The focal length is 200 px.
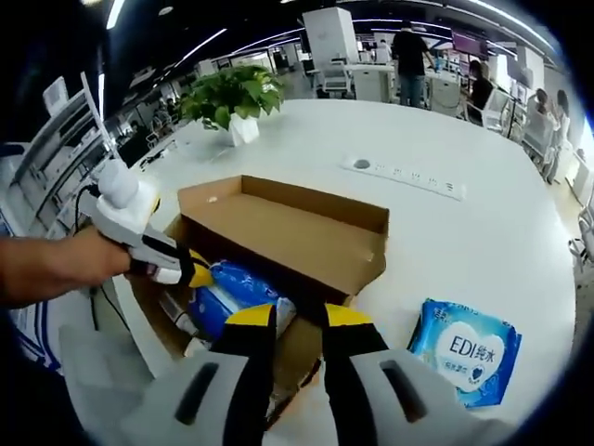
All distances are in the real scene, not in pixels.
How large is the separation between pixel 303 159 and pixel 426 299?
0.419m

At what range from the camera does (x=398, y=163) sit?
0.407 meters

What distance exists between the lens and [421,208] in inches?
11.99

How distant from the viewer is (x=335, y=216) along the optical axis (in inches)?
12.12

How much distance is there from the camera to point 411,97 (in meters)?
1.882

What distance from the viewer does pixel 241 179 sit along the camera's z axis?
1.305ft

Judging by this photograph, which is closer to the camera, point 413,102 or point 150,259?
point 150,259

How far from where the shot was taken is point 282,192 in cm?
35.2

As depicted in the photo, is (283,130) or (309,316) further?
(283,130)

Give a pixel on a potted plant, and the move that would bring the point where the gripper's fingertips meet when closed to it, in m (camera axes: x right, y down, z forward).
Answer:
(232, 93), offset (-0.210, -0.441, 0.356)

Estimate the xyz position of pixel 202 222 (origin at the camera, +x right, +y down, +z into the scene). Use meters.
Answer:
(-0.139, 0.004, 0.264)

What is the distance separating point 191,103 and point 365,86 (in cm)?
279.3

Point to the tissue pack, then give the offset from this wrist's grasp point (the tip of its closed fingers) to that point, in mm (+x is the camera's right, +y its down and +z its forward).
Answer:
(232,288), offset (-92, 30, 94)

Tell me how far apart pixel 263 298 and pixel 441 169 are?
1.521 feet

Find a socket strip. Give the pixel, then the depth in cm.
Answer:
(404,175), 37.4 cm

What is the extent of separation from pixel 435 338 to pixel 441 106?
2.991m

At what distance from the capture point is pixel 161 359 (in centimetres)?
19.9

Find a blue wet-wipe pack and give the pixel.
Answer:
(469, 349)

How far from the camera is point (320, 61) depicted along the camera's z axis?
12.648 feet

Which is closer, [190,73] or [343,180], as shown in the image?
[343,180]

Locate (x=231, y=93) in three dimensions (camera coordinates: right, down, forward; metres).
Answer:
(-0.202, -0.385, 0.483)
